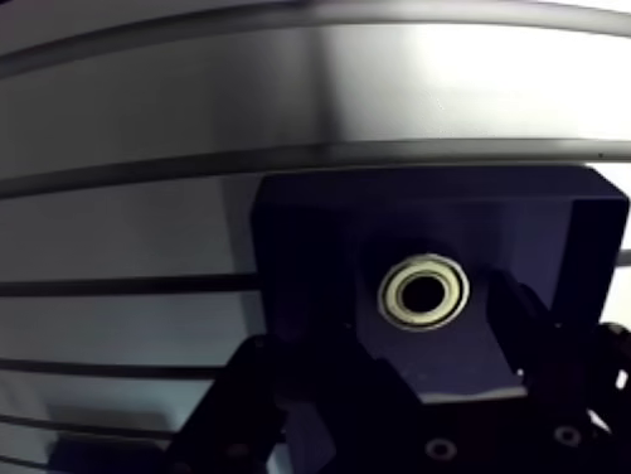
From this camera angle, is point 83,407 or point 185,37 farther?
point 83,407

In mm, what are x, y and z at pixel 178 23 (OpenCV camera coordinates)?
(-47, -72, 148)

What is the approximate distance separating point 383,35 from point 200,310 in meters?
0.130

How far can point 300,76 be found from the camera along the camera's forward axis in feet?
0.500

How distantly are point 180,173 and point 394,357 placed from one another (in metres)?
0.117

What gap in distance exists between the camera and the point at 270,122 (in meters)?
0.160

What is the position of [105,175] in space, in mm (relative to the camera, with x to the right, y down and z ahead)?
(-82, -24, 174)

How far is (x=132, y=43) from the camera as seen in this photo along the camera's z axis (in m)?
0.150

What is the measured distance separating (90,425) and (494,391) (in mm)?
221

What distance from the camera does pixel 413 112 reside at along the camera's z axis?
6.17 inches

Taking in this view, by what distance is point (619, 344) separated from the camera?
115 mm

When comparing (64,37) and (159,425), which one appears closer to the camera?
(64,37)

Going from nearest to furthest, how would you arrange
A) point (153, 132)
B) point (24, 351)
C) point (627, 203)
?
point (627, 203) → point (153, 132) → point (24, 351)

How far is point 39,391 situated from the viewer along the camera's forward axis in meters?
0.231

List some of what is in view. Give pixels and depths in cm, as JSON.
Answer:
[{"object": "black tray", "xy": [310, 240], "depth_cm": 17.7}, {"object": "bearing", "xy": [425, 293], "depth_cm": 17.8}]

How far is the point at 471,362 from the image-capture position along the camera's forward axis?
0.204 m

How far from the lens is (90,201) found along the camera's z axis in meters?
0.176

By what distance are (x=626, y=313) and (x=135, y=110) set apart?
0.758ft
